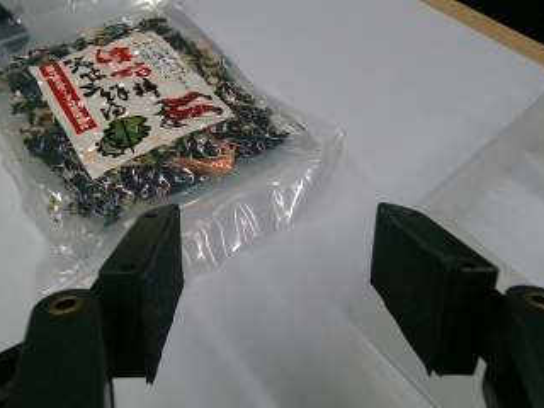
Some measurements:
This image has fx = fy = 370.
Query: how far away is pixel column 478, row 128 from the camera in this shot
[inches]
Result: 11.2 inches.
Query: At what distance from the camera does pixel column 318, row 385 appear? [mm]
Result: 171 millimeters.
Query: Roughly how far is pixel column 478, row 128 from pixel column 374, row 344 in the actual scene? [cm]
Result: 19.0 centimeters.
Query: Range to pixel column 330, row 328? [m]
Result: 0.186 meters.
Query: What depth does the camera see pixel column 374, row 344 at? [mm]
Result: 183 millimeters.
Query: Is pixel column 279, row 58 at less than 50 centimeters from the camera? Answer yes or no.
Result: Yes.
